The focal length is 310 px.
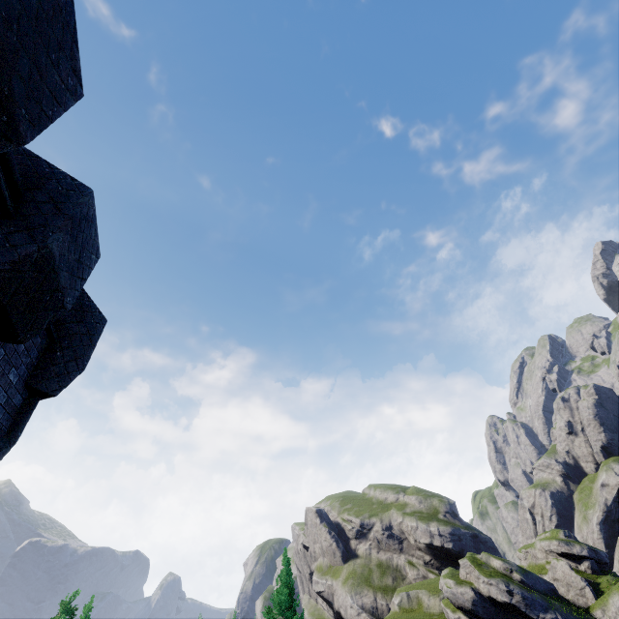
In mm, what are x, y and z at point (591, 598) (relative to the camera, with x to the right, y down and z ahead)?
(36096, 36963, 39625)

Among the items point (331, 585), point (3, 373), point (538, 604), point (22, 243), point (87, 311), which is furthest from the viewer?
point (331, 585)

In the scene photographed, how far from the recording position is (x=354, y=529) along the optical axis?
231ft

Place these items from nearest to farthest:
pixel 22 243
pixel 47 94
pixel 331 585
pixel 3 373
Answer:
pixel 47 94
pixel 22 243
pixel 3 373
pixel 331 585

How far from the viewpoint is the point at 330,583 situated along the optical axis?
64.6 m

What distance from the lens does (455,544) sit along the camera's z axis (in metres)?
59.9

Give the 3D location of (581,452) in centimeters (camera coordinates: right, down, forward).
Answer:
(6994, 3664, 7950)

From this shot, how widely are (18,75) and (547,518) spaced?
103 m

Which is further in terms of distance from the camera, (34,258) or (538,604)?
(538,604)

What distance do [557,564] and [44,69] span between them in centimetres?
6757

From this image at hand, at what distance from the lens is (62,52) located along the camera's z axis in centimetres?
282

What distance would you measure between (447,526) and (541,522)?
29399 millimetres

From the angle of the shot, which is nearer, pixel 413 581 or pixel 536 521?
pixel 413 581

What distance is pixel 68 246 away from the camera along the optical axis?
390 centimetres

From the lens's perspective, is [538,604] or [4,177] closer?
[4,177]

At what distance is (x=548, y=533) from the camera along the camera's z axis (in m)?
51.3

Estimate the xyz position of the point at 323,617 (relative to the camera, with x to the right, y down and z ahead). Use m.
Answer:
(3.23, 70.85, 71.19)

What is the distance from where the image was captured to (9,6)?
2.13 m

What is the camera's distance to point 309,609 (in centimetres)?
7525

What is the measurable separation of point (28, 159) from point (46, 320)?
2.12 m

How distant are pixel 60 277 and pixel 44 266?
353 millimetres

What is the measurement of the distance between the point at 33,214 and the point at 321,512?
88.2 meters

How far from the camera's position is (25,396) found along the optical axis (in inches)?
197
